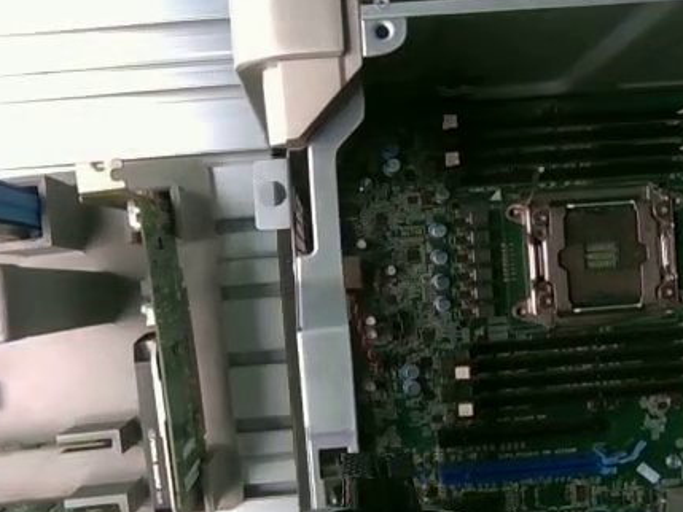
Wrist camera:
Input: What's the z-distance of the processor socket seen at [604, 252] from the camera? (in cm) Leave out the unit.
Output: 35.5
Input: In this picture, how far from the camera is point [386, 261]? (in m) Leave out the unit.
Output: 0.356
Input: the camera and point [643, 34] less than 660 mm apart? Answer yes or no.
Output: yes
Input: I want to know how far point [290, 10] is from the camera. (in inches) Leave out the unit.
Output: 8.1
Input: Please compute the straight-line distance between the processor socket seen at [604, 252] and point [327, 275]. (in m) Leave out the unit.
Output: 0.206
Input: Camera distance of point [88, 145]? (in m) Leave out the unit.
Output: 0.374
